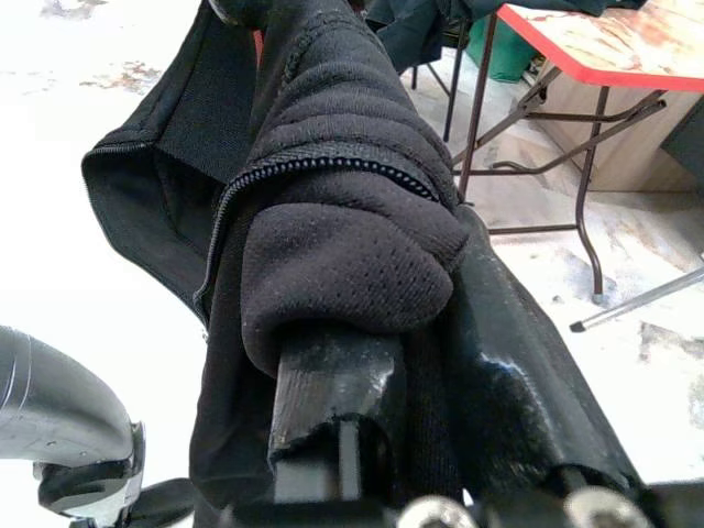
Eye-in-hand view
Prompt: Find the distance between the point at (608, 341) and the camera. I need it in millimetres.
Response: It's about 1060 millimetres away.

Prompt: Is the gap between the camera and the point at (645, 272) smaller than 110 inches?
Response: Yes

